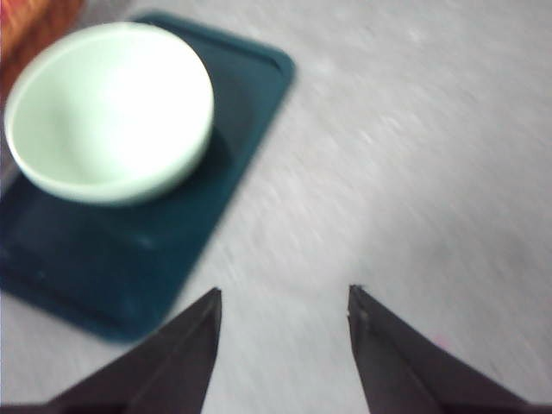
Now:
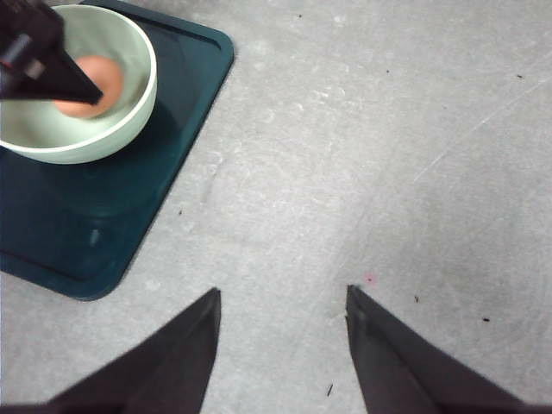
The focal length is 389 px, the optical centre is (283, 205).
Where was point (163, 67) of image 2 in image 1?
[220, 92]
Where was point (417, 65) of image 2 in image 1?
[507, 88]
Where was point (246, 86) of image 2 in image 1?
[306, 111]
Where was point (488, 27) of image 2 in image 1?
out of view
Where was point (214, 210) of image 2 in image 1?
[265, 252]
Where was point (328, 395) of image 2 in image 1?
out of view
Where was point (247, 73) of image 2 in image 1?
[309, 97]
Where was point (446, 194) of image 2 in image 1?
[541, 248]
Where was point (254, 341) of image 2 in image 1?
[304, 413]
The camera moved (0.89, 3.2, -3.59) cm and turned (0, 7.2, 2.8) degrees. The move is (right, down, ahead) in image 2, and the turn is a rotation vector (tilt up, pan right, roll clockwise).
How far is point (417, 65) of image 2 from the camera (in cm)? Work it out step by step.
Same point in image 1: (507, 88)
Lens distortion: small
Without the rotation = (507, 88) rotated by (0, -7.2, -2.8) degrees = (441, 86)
Parallax in x = 441 - 417 = 24 px
Pixels from centre = 441 - 283 = 158 px
Depth = (focal length * move right - pixels from centre * move ahead) / parallax = (389 * 0.89 - 158 * (-3.59)) / 24 = (346.21 - (-567.22)) / 24 = 913.43 / 24 = 38.1 cm
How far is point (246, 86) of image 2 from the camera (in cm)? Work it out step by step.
Same point in image 1: (306, 111)
Lens distortion: small
Without the rotation = (306, 111) rotated by (0, -7.2, -2.8) degrees = (252, 111)
Parallax in y = 111 - 86 = 25 px
Pixels from centre = 111 - 205 = -94 px
Depth = (focal length * move down - pixels from centre * move ahead) / parallax = (389 * 3.2 - (-94) * (-3.59)) / 25 = (1244.8 - 337.46) / 25 = 907.34 / 25 = 36.3 cm
